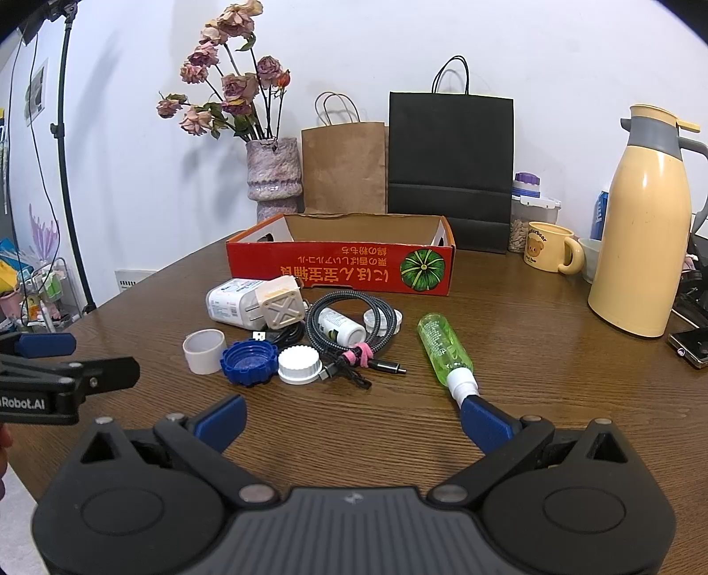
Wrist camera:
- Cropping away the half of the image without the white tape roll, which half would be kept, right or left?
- left
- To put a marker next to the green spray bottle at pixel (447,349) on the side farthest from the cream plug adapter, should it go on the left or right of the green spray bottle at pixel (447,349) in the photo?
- right
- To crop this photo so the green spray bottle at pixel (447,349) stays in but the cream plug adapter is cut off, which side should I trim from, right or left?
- left
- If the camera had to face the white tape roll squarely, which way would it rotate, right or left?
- left
